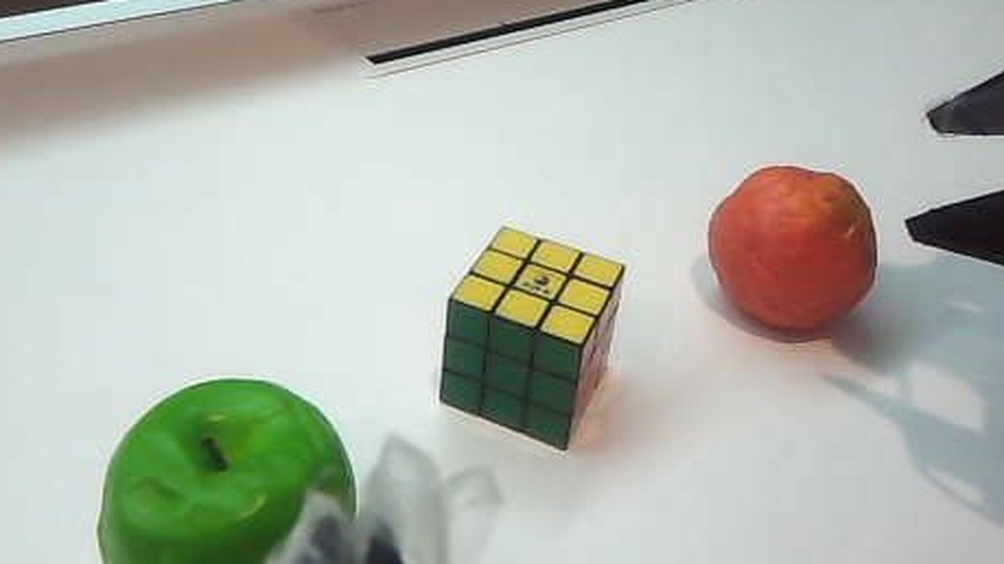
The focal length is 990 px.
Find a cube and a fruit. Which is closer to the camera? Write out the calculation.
Cube: at (528, 331), depth ≈ 38.0 cm
Fruit: at (790, 232), depth ≈ 43.9 cm
Comparison: 38.0 < 43.9
Closer: cube
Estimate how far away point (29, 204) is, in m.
0.519
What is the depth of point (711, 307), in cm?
48.5
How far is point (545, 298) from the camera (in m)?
0.394
